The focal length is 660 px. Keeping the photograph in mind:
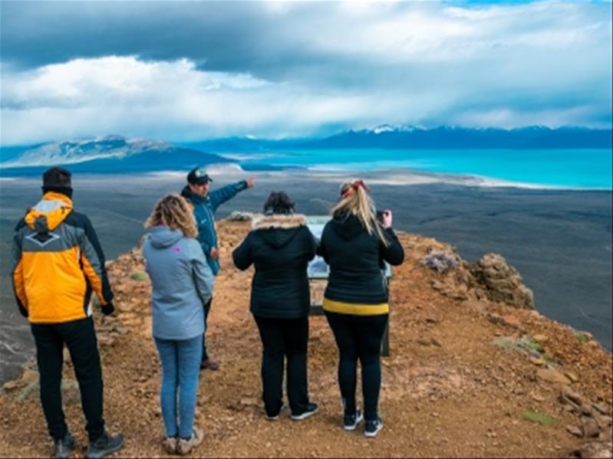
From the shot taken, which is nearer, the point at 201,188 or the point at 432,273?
the point at 201,188

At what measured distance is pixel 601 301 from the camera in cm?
7394

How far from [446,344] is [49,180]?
6053 mm

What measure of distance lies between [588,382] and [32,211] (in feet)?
24.7

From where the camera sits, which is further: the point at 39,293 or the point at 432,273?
the point at 432,273

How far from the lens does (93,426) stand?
5535mm

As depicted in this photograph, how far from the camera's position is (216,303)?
11.6m

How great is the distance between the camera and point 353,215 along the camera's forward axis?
224 inches

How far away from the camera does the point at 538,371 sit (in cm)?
831

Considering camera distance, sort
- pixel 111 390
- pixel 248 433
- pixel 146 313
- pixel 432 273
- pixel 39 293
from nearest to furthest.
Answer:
1. pixel 39 293
2. pixel 248 433
3. pixel 111 390
4. pixel 146 313
5. pixel 432 273

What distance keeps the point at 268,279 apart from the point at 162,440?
1731 mm

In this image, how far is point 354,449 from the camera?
5.75 m

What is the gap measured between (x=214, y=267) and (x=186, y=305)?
1.95 meters

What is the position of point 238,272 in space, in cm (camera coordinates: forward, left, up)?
(1349, 140, -88)

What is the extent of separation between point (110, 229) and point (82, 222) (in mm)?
72193

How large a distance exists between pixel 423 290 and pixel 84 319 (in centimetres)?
770

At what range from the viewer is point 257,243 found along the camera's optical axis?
583cm

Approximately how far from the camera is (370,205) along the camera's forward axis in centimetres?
573

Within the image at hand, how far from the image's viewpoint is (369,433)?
6008 mm

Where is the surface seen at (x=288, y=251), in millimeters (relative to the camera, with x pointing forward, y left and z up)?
(5793, 162, -196)

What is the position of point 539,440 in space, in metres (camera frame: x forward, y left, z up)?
(6.23, -2.21, -2.00)

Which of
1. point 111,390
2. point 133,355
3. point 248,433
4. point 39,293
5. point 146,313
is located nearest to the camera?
point 39,293

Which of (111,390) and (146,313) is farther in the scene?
(146,313)
